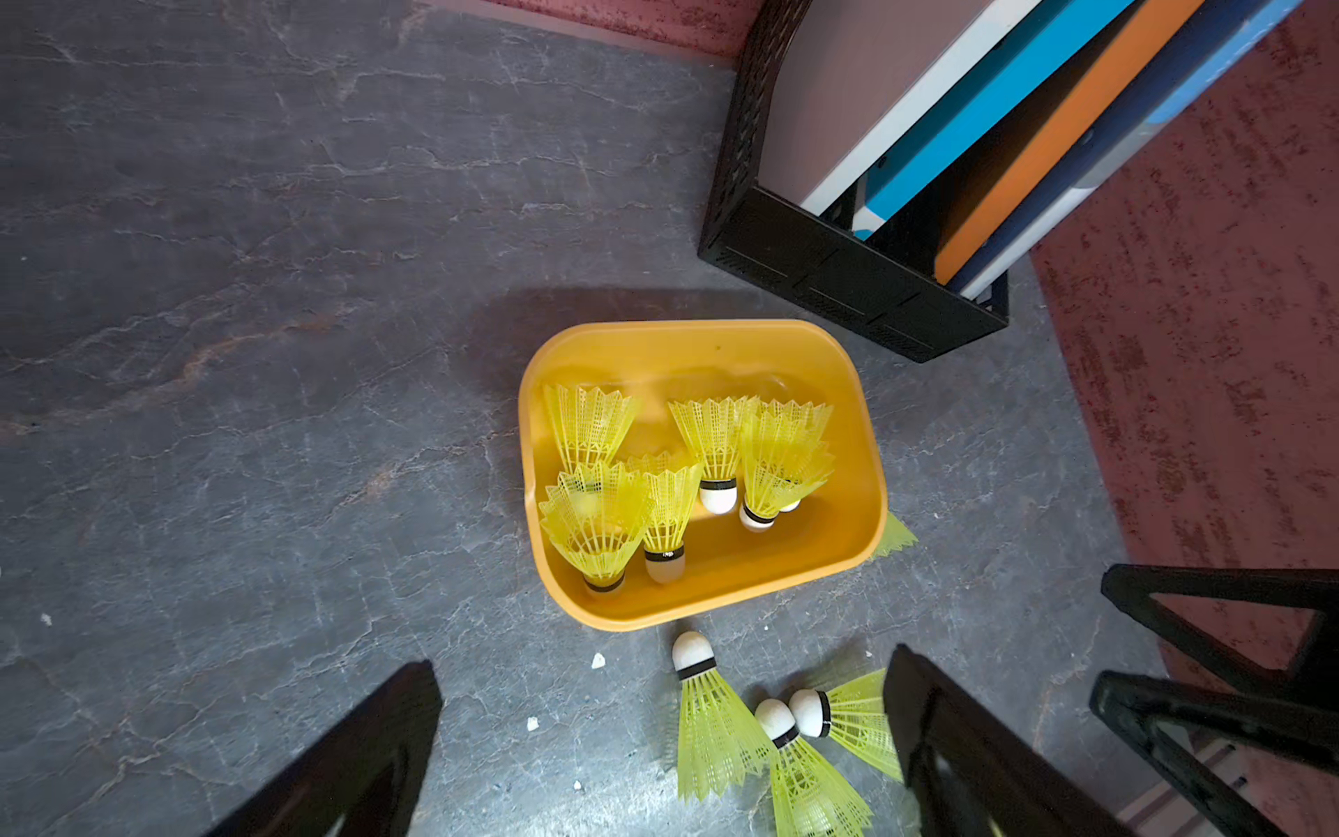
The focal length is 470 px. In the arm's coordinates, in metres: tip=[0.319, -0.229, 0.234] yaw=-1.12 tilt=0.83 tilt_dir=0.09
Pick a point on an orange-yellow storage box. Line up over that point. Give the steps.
Orange-yellow storage box: at (696, 347)
Spot straight below the gripper: (533, 604)
Offset right in the image ~ 0.095 m
Offset up in the image ~ 0.162 m
Image right, in the arm's axes = (cos(yaw), sin(yaw)) = (cos(-1.12), sin(-1.12)) = (0.436, -0.900)
Image up, in the arm's axes = (-sin(yaw), cos(yaw)) = (0.900, 0.436)
Move = offset right * image right + offset up * image up = 0.095 * (0.436, -0.900) + 0.162 * (0.900, 0.436) = (0.187, -0.015) m
New position = tip + move = (0.319, -0.229) + (0.187, -0.015) = (0.506, -0.244) m
Length of the move = sqrt(0.187**2 + (-0.015)**2) = 0.188 m
Already lined up (within 0.02 m)? 0.188 >= 0.02, so no
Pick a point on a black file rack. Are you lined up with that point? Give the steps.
Black file rack: at (834, 276)
Spot straight below the gripper: (533, 604)
Offset right in the image ~ 0.215 m
Offset up in the image ~ 0.236 m
Image right, in the arm's axes = (cos(yaw), sin(yaw)) = (cos(-1.12), sin(-1.12)) = (0.436, -0.900)
Image up, in the arm's axes = (-sin(yaw), cos(yaw)) = (0.900, 0.436)
Move = offset right * image right + offset up * image up = 0.215 * (0.436, -0.900) + 0.236 * (0.900, 0.436) = (0.306, -0.091) m
New position = tip + move = (0.319, -0.229) + (0.306, -0.091) = (0.625, -0.320) m
Length of the move = sqrt(0.306**2 + (-0.091)**2) = 0.319 m
Lined up (within 0.02 m)? 0.319 >= 0.02, so no
